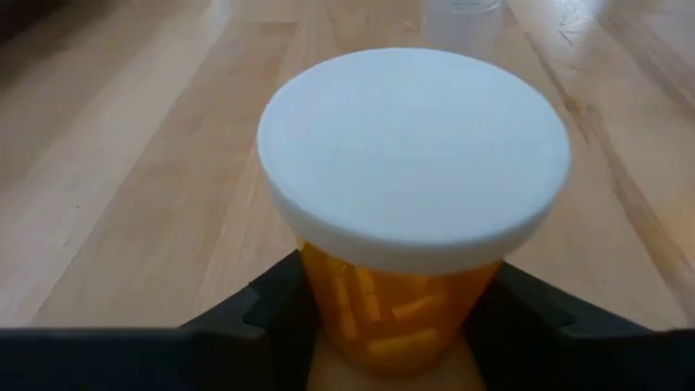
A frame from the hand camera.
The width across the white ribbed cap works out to 4.0 centimeters.
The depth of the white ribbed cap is 4.8 centimeters.
